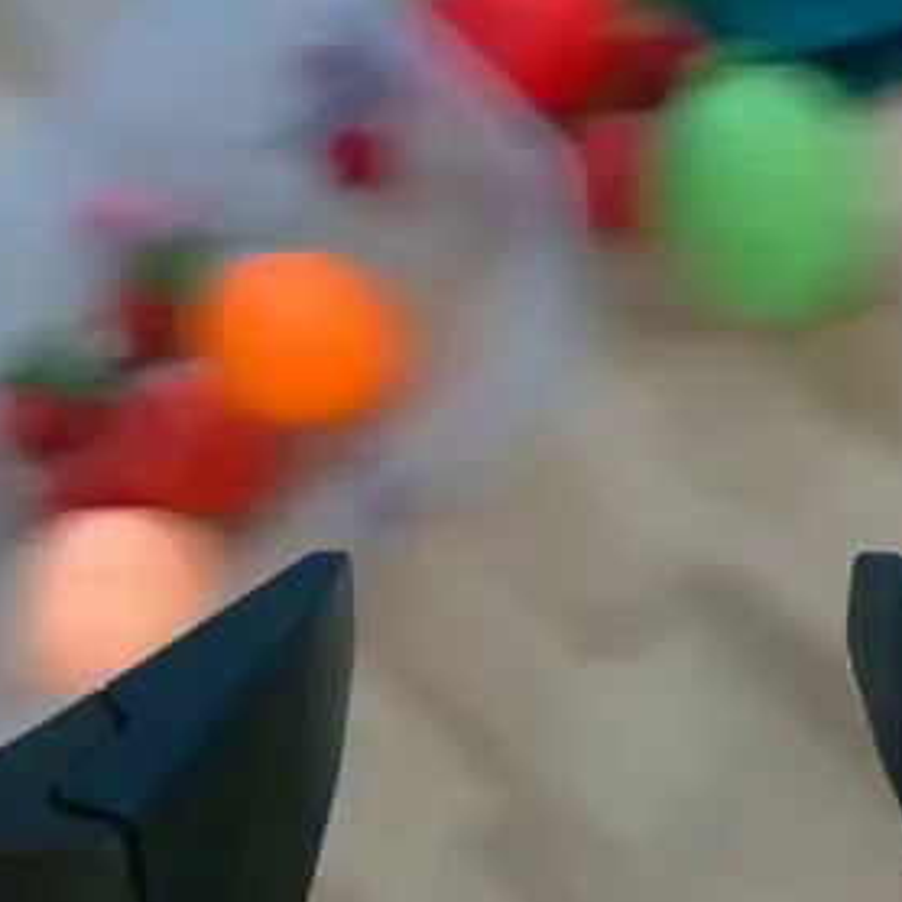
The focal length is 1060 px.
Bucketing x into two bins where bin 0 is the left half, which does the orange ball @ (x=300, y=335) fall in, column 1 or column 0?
column 0
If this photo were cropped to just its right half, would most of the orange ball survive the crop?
no
